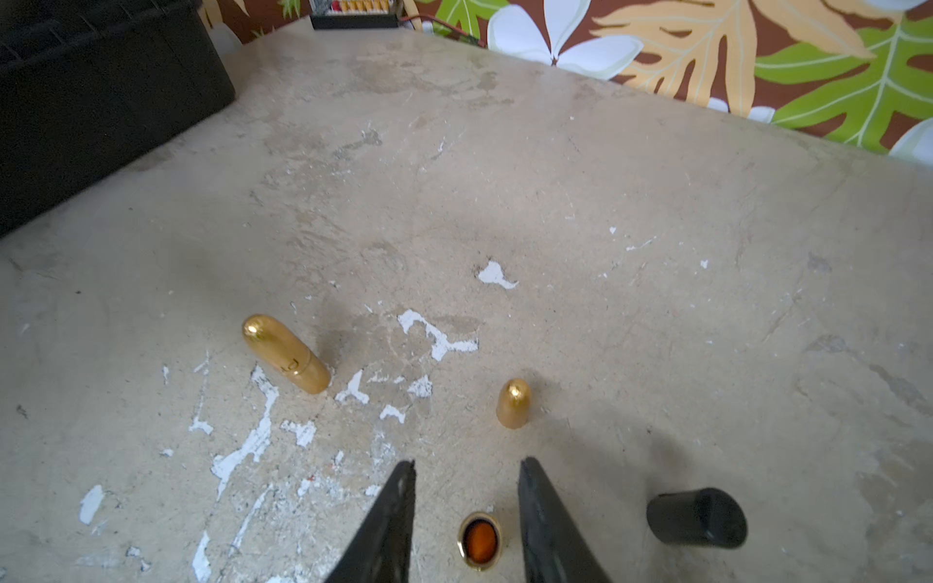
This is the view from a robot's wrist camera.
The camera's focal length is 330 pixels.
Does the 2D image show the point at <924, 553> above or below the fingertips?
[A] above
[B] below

B

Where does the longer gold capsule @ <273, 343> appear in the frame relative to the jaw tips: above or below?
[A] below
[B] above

B

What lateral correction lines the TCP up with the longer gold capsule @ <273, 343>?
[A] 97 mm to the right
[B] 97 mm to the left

B

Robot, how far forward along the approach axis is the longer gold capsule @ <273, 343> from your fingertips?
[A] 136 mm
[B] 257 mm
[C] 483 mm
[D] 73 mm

D

